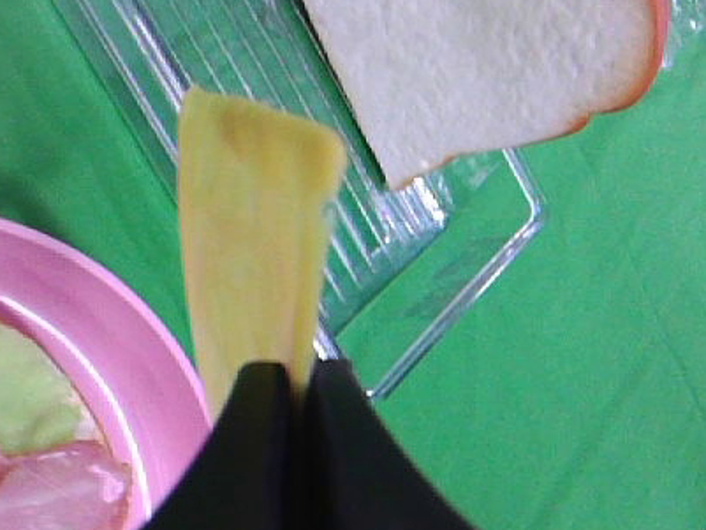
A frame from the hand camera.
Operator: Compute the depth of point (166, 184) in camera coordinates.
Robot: 0.308 m
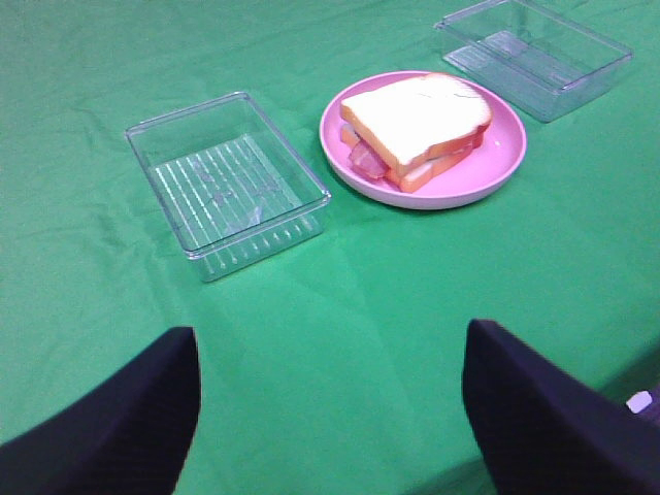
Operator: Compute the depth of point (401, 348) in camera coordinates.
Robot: 0.397 m
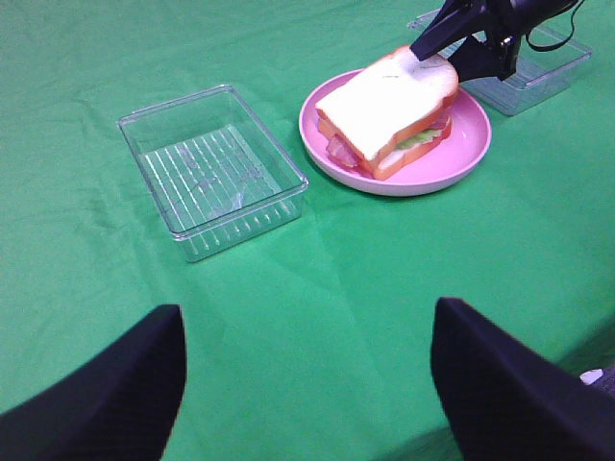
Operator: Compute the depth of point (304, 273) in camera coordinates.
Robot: 0.432 m
